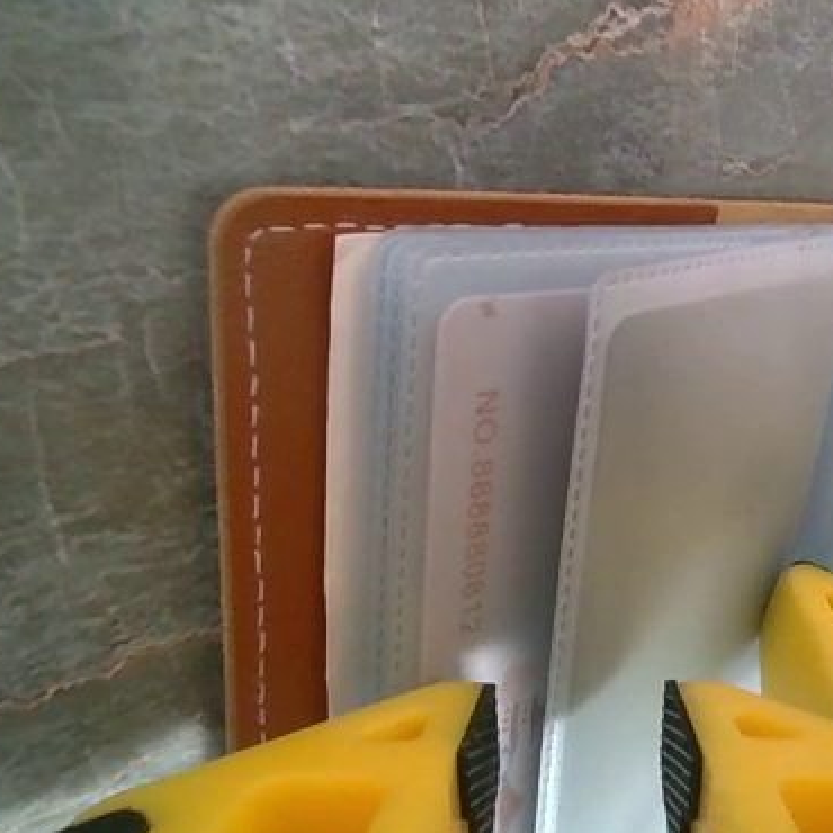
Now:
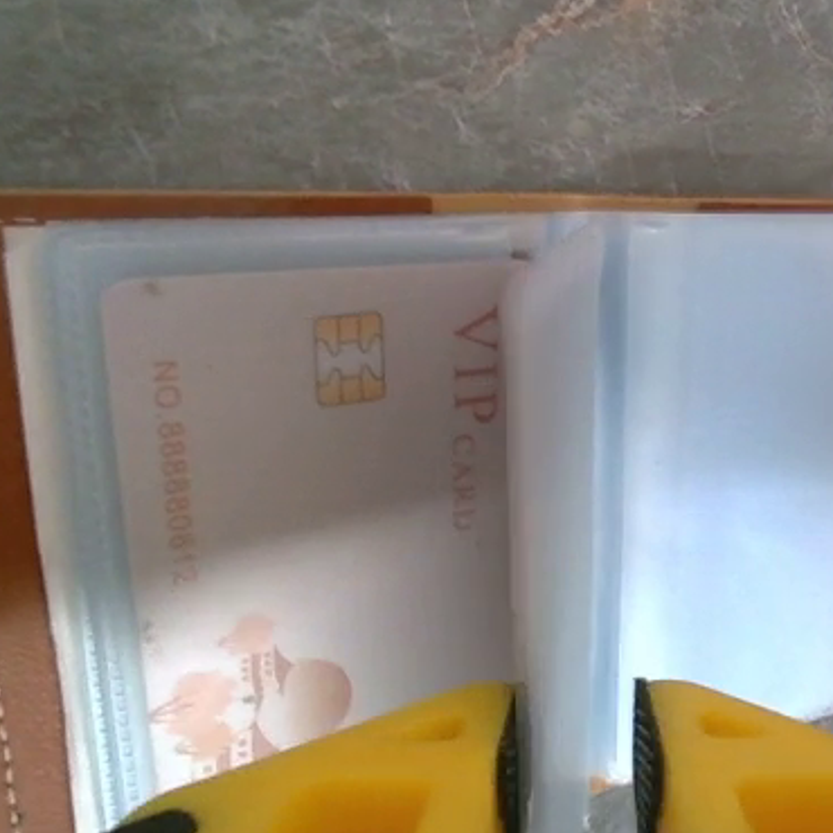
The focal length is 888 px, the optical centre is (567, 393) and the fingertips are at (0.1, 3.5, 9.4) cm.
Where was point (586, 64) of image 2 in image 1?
[620, 100]
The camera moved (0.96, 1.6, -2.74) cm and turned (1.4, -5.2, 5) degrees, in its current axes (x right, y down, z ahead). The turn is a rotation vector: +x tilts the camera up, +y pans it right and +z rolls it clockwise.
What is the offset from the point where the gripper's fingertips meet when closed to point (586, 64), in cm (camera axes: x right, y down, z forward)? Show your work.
Match in image 1: (620, 100)
Lens distortion: small
With the camera's turn undone = (620, 100) rotated by (-1.4, 5.2, -5) degrees = (676, 115)
Parallax in x = 676 - 586 = 90 px
Pixels from centre = 676 - 567 = 109 px
Depth = (focal length · move right - pixels from centre · move ahead) / parallax = (888 · 0.96 - 109 · (-2.74)) / 90 = (852.48 - (-298.66)) / 90 = 1151.14 / 90 = 12.8 cm
Right of the camera = (x - centre x) · depth / focal length = (586 - 567) · 12.8 / 888 = 0.3 cm
Down from the camera = (y - centre y) · depth / focal length = (64 - 393) · 12.8 / 888 = -4.7 cm
Offset = (right, down, depth) - fingertips = (0.3, -4.7, 12.8) - (0.1, 3.5, 9.4) = (0.2, -8.2, 3.4) cm
Between the fingers? no
